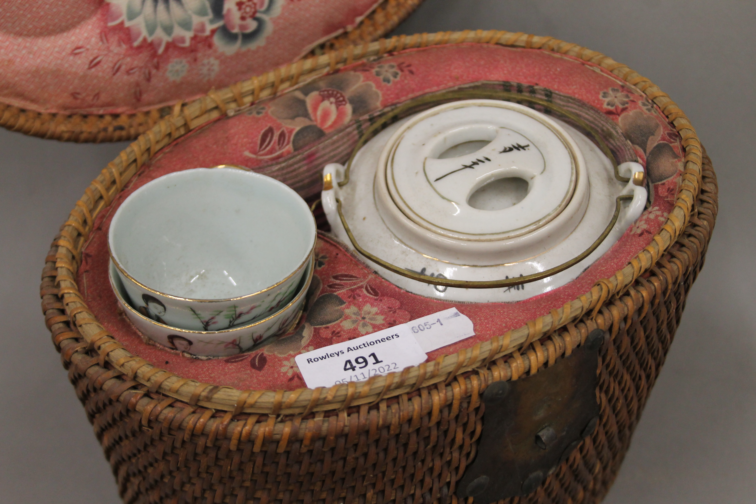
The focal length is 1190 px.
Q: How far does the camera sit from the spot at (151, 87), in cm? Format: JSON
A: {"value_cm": 44.7}
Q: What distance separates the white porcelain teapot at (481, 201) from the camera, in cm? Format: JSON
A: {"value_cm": 40.8}
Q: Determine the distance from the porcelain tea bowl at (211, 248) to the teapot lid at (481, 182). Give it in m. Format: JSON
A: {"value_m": 0.096}
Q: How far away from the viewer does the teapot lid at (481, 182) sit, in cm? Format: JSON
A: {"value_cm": 40.2}
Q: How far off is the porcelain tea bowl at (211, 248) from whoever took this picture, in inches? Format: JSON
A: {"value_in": 16.3}
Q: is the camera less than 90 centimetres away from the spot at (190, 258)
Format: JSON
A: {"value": true}
